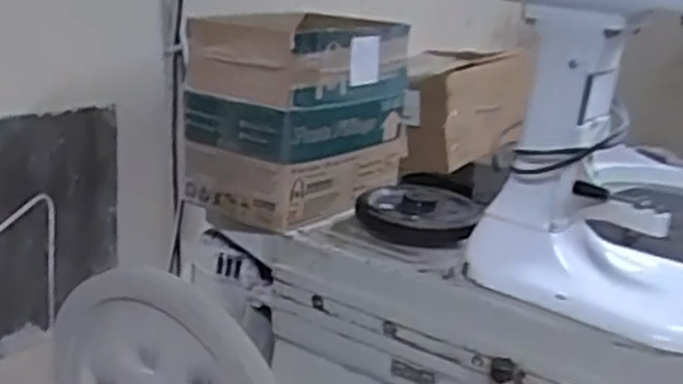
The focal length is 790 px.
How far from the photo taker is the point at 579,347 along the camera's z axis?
1020 mm

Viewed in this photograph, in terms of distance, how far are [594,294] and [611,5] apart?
398mm

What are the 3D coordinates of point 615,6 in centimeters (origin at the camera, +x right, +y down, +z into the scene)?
(37.2, -25.1, 112.4)

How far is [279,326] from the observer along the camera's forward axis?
4.201 feet

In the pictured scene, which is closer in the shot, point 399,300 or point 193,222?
point 399,300

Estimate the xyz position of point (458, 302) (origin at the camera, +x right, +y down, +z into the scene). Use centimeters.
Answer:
(16.0, 15.2, 109.9)

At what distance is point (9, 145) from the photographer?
3.998 ft

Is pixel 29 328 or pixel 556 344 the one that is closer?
pixel 556 344

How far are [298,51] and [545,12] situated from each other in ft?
1.148

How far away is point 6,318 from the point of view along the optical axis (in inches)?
51.61

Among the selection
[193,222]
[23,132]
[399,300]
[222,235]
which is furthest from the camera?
[193,222]

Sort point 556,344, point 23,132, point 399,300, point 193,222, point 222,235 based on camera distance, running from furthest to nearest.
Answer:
point 193,222, point 222,235, point 23,132, point 399,300, point 556,344

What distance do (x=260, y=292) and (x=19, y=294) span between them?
41.5cm

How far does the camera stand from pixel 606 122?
44.70 inches

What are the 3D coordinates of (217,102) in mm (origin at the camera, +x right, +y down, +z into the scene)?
(-200, -144, 1270)

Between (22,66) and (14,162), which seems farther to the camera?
(22,66)

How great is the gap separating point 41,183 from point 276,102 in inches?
18.25

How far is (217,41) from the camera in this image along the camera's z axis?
1231 mm

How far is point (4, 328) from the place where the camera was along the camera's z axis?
1.309 m

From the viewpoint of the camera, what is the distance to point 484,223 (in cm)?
113.9

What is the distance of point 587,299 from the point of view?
102.6 centimetres

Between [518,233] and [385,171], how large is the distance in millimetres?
376

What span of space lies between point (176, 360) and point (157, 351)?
3.3cm
